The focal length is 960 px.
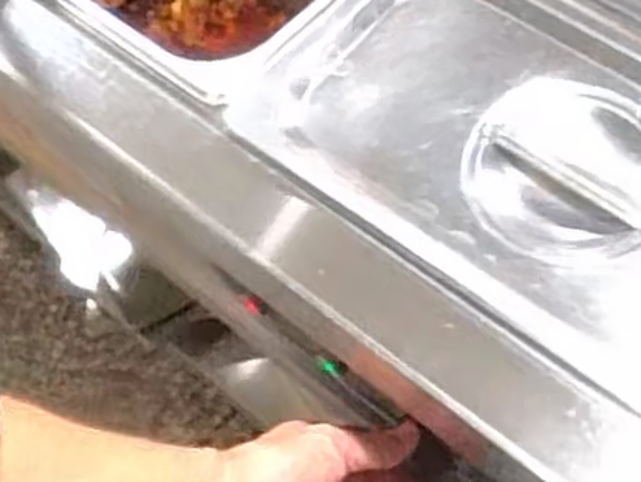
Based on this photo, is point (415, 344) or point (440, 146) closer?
point (415, 344)

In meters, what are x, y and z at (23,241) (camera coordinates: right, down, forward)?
(-0.417, 0.001, 1.411)

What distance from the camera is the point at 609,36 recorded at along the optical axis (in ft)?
1.67

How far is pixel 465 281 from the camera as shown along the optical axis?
0.45 metres

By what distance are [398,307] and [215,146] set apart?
0.14 meters

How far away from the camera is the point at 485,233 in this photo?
46.3 centimetres

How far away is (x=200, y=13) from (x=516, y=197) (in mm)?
353

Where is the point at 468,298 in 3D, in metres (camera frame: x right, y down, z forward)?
(0.069, 0.026, 0.443)

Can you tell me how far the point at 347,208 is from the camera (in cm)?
47.5

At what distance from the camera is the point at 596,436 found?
399mm

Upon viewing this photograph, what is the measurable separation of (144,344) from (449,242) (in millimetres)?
733

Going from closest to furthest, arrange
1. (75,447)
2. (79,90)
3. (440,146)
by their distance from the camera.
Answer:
(75,447)
(440,146)
(79,90)

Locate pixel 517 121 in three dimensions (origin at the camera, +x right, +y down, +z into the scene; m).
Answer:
(0.101, -0.061, 0.491)

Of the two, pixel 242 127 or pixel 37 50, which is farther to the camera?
pixel 37 50

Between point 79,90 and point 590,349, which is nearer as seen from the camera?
point 590,349

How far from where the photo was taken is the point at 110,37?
57.4 centimetres

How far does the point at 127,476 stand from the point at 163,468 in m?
0.02

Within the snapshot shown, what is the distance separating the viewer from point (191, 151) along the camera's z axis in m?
0.52

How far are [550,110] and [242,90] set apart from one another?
0.16m

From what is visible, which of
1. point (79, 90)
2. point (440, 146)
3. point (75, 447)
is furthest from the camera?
point (79, 90)

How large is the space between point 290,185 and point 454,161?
83 millimetres

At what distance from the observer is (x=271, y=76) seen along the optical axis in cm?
52.1

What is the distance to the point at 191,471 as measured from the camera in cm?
44.2
